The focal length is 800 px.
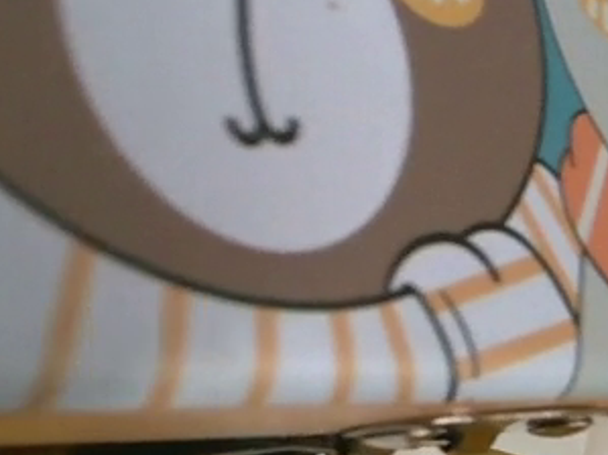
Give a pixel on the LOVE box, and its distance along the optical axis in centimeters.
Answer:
[228,68], 4.2 centimeters

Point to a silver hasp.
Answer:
(497, 427)

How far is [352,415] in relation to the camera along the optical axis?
44mm

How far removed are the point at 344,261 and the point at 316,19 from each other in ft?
0.047

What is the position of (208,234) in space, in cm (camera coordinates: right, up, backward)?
(-0.5, 0.0, -3.9)

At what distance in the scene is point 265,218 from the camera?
4.0cm

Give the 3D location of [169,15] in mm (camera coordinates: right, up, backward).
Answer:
(-7, 11, -41)

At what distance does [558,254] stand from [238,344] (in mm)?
23

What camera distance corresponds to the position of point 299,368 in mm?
40

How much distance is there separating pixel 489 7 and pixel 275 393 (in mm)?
31

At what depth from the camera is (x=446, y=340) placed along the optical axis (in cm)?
4.4

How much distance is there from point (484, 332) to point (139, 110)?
0.90 inches

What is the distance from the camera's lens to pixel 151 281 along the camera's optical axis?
3.7 cm

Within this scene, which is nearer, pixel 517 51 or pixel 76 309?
pixel 76 309

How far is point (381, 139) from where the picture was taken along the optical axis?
0.046 meters

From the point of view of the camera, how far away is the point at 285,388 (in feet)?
0.130

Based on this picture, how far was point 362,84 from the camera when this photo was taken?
0.046m
